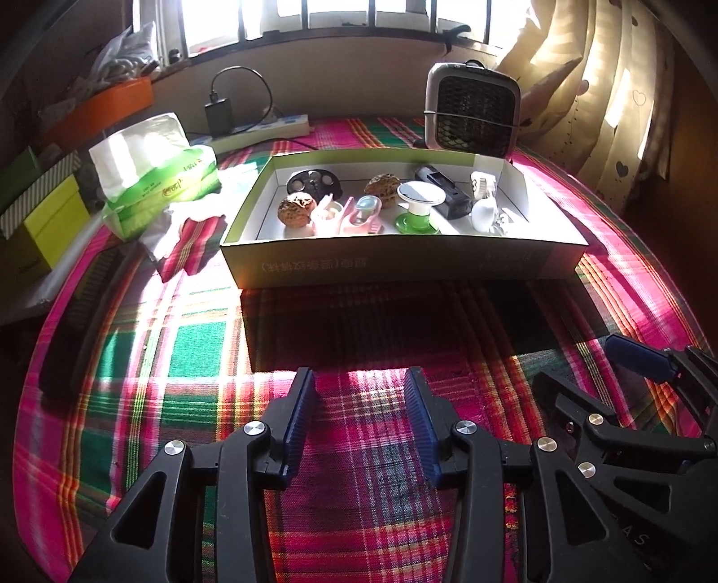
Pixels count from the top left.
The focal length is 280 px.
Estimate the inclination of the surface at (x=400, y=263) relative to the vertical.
~2 deg.

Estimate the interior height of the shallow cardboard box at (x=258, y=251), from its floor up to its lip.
~4 centimeters.

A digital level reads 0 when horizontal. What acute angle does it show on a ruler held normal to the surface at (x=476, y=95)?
~3 deg.

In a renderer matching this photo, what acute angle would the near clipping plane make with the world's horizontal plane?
~42 deg.

